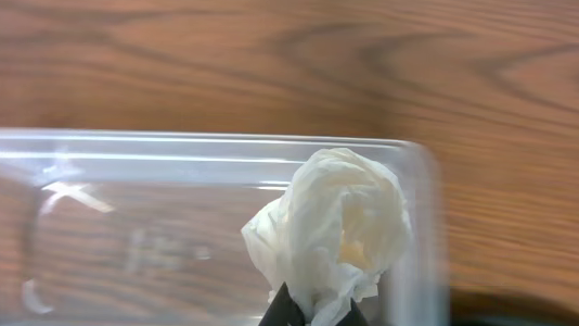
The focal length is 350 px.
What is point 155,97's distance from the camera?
1.113 ft

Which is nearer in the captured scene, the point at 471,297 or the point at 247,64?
the point at 471,297

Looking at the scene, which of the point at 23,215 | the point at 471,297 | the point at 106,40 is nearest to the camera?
the point at 471,297

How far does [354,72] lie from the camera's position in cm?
32.8

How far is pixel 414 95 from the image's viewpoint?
1.039 ft

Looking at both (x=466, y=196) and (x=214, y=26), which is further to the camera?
(x=214, y=26)

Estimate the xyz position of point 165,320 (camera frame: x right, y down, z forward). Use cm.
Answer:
(-9.7, 12.3, 28.0)

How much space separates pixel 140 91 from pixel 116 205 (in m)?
0.109

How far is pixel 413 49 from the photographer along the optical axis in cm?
33.0

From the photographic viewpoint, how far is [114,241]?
11.86 inches

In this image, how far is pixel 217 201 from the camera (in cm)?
30.3

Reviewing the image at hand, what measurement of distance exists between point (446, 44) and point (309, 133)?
0.159 m

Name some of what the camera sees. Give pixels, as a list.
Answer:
- crumpled white tissue (333,228)
- clear tub (159,256)

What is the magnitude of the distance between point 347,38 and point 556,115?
0.204 metres

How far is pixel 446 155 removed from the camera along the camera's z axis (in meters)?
0.298

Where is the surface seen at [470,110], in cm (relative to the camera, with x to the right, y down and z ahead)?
(16.4, -4.8, 30.8)

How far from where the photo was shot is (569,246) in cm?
26.8

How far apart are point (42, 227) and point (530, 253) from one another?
407mm
